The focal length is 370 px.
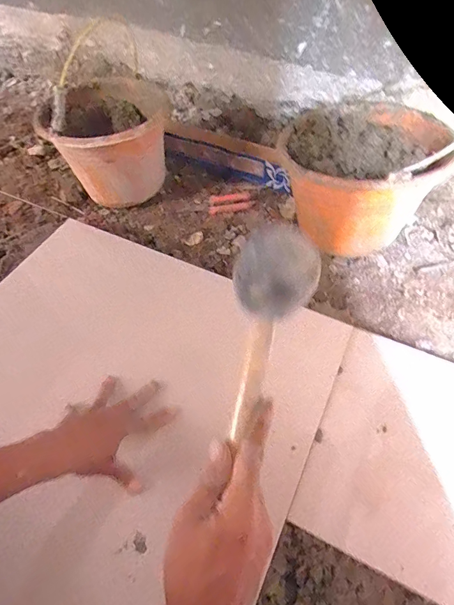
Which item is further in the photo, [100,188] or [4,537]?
[100,188]

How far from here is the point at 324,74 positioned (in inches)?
34.39

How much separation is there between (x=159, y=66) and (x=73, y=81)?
0.318m

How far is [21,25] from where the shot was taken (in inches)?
46.67

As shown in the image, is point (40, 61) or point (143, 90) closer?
point (143, 90)

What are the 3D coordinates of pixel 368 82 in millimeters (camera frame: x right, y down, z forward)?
(326, -508, 842)

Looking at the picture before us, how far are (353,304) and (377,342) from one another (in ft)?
0.308

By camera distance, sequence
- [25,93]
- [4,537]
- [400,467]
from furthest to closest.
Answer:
[25,93] > [4,537] > [400,467]

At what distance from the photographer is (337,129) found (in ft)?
2.185

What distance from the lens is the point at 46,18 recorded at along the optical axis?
3.888 feet

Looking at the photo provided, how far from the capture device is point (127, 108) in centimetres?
87.5

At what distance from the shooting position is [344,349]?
0.573 m

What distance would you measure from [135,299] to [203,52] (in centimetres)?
69.9

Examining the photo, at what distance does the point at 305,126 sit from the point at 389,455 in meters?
0.575

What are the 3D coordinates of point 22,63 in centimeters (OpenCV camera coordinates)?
(-76.6, -89.2, 133.5)

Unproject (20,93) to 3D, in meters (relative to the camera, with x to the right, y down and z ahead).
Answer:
(-0.715, -0.722, 1.237)

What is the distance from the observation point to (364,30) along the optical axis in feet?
2.570

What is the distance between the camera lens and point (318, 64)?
0.865 meters

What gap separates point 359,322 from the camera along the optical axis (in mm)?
645

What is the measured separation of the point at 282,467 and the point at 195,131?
39.00 inches

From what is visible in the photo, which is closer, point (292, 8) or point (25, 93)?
point (292, 8)

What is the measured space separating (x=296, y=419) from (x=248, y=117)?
87.4 cm

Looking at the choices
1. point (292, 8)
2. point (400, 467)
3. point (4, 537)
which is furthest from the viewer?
point (292, 8)
